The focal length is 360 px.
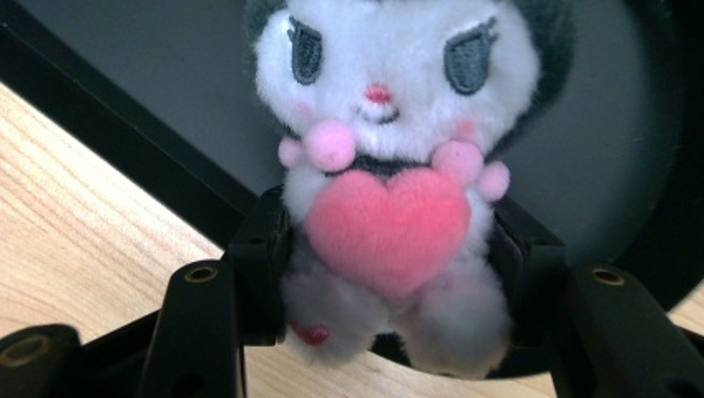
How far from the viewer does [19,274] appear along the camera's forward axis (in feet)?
0.42

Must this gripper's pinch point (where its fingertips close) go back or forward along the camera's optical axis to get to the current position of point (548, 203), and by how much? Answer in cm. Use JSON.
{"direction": "forward", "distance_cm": 1.8}

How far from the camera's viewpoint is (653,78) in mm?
124

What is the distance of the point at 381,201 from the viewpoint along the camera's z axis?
6.3cm

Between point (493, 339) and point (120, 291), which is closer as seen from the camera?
point (493, 339)

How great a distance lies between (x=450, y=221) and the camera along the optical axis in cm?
6.3

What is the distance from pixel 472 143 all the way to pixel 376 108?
1.8cm

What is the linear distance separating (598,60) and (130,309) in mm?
189

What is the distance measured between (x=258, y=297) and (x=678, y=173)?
145 mm

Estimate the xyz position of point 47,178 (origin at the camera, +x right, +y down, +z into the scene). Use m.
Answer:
(-0.106, -0.007, 0.125)

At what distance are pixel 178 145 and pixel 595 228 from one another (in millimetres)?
153

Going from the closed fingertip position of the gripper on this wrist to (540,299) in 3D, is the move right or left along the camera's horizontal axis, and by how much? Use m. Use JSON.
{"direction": "right", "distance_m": 0.029}

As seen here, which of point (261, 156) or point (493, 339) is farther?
point (261, 156)

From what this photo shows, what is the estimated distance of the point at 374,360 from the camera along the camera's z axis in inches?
5.51

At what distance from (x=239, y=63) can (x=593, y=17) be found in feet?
0.39

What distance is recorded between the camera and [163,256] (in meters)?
0.13

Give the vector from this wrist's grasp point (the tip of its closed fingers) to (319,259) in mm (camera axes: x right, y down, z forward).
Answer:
(-15, 5, -43)

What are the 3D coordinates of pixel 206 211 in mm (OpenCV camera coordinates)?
(-46, 4, 115)

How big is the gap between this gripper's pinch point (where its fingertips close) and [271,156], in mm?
44

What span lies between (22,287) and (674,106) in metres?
0.24

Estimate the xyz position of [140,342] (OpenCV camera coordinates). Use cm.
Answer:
(-3.6, 2.4, 6.1)

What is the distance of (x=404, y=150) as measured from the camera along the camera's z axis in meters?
0.07

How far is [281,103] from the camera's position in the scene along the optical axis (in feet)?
0.23

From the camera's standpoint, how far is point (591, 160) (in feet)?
0.42
